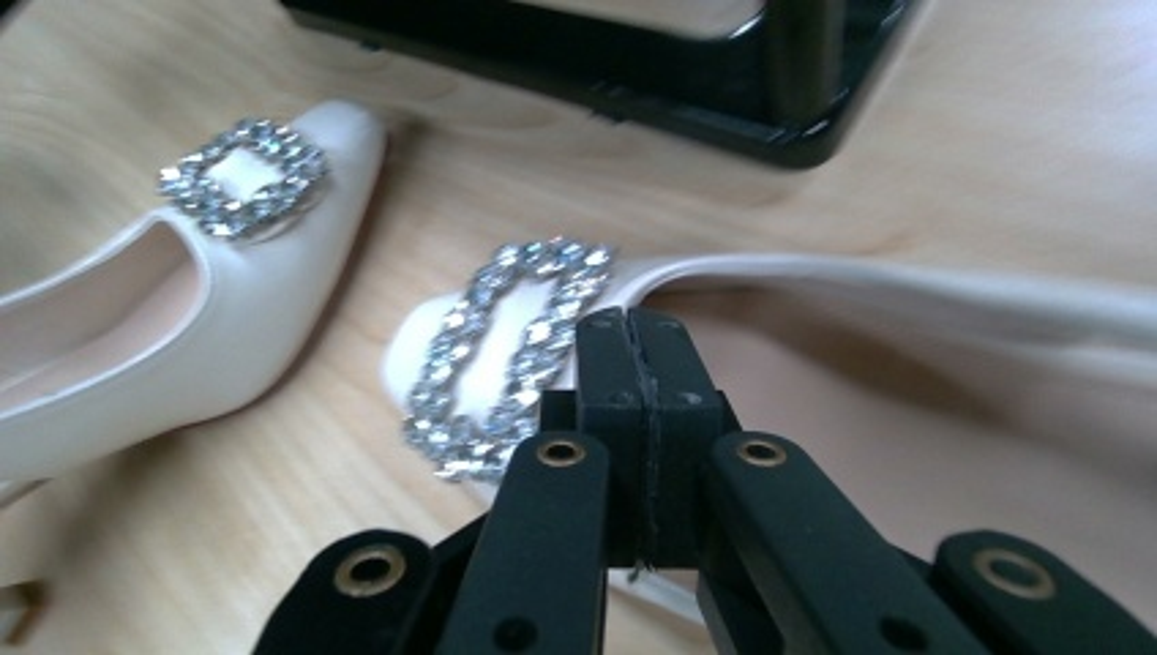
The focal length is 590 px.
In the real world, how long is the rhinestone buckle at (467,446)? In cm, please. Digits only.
7.3

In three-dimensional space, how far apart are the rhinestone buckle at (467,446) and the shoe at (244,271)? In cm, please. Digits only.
8.3

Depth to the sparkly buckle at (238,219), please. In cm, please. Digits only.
16.9

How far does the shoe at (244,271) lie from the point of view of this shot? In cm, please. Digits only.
16.9

